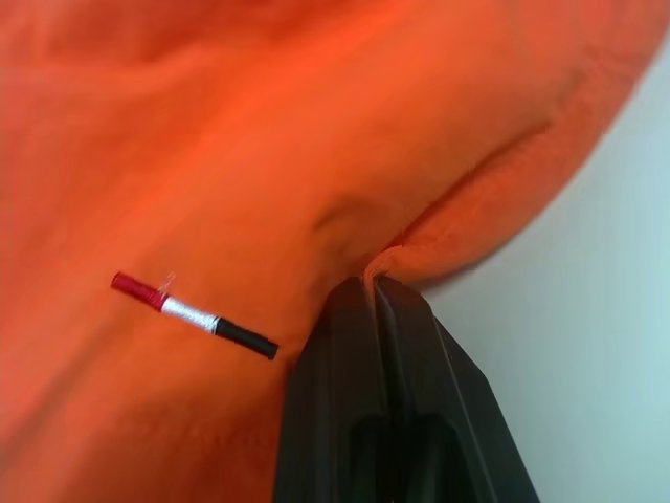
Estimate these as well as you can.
Quick one: the spot at column 468, row 394 nearer the lens than the spot at column 526, row 159?
A) Yes
B) No
Answer:
A)
Tell me the distance between the camera and the spot at column 493, row 244.
A) 9.8 centimeters
B) 14.9 centimeters
C) 22.8 centimeters
D) 6.4 centimeters
Answer:
A)
Would you say the spot at column 139, row 165 lies more than 5.7 centimeters from where the camera is?
A) No
B) Yes
Answer:
B)
Find the distance between the spot at column 241, row 277 and the camera.
A) 7.8 centimeters
B) 13.3 centimeters
Answer:
A)
What is the distance between the camera and the spot at column 330, row 268?
A) 8.3 centimeters
B) 5.2 centimeters
Answer:
A)
